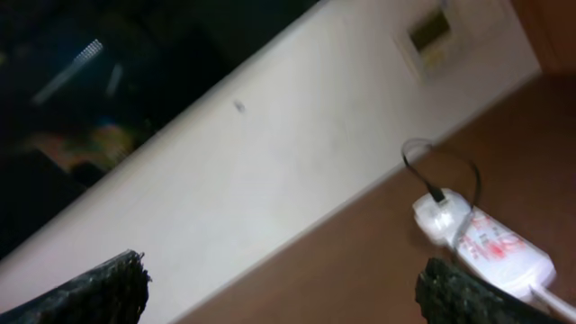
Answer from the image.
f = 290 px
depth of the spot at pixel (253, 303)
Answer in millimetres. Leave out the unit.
604

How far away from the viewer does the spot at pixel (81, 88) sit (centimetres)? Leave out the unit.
61.9

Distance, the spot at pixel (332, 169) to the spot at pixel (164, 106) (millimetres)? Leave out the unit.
399

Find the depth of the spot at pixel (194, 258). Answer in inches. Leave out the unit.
28.4

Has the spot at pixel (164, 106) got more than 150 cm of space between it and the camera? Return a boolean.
False

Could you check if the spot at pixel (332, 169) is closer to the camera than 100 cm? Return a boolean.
True

